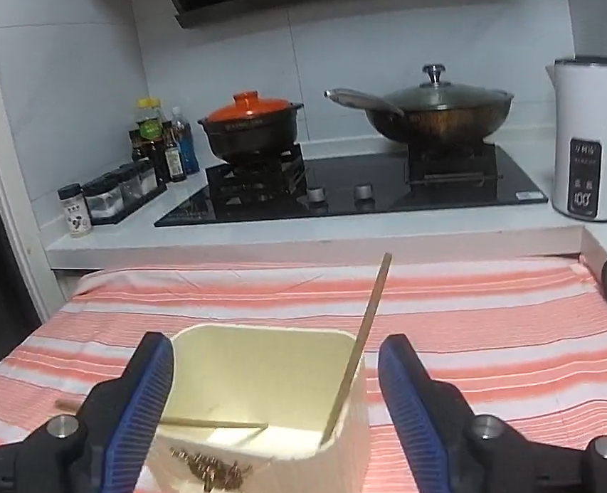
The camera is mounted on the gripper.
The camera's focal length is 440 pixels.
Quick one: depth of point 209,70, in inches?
47.0
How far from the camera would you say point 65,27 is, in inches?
34.2
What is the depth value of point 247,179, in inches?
37.5
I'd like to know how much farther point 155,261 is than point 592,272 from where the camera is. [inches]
9.3
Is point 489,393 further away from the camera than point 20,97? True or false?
false
